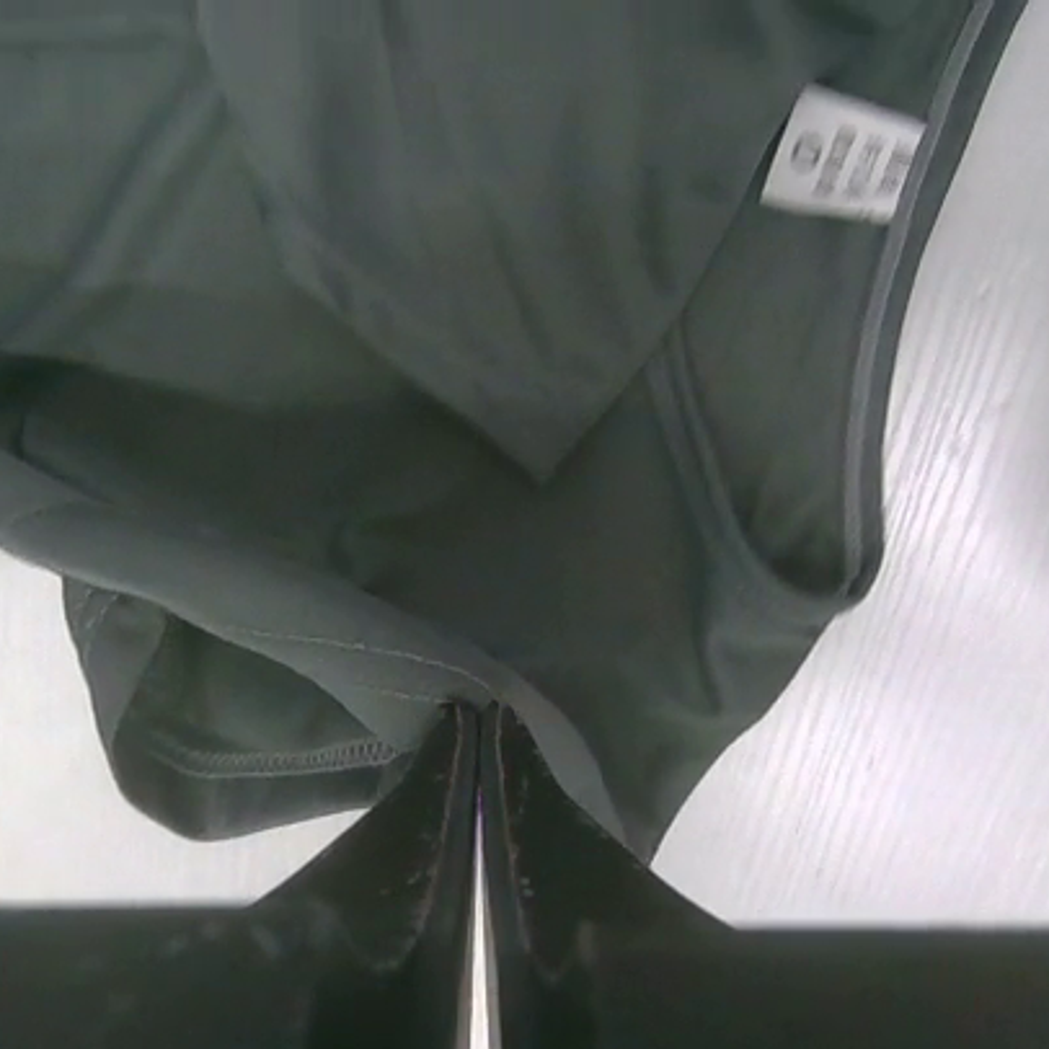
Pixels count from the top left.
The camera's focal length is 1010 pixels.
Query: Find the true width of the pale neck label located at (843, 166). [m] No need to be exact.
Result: roughly 0.03 m
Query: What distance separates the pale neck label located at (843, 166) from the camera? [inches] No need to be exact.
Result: The camera is 9 in from the pale neck label located at (843, 166).
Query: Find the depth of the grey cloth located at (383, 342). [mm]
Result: It's 277 mm away.
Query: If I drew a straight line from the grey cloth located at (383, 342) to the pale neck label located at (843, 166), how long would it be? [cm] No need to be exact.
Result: Approximately 12 cm.
